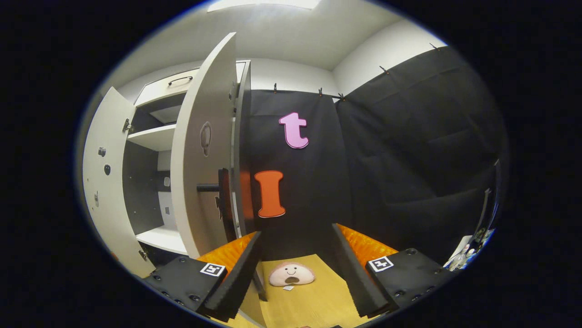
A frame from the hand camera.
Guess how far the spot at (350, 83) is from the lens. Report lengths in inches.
55.3 in
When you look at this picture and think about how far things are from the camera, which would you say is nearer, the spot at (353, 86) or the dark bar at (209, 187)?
the dark bar at (209, 187)
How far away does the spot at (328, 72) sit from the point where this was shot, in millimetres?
1661 mm
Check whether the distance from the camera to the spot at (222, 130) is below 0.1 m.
no
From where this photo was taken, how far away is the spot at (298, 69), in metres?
1.528 m
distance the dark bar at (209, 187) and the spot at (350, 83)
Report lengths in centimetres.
193.2 cm
